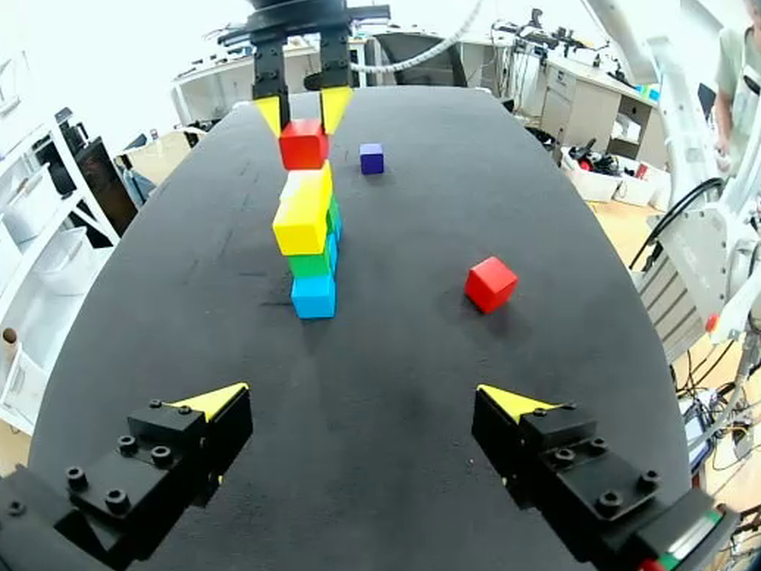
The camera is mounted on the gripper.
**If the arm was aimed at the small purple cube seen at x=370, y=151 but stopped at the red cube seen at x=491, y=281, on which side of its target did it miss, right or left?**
Right

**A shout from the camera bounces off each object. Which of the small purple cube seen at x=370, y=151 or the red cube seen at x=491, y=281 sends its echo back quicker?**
The red cube

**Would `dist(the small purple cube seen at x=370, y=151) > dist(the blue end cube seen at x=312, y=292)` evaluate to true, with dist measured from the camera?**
Yes

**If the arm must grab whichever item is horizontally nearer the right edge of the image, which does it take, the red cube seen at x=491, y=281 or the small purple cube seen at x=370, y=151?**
The red cube

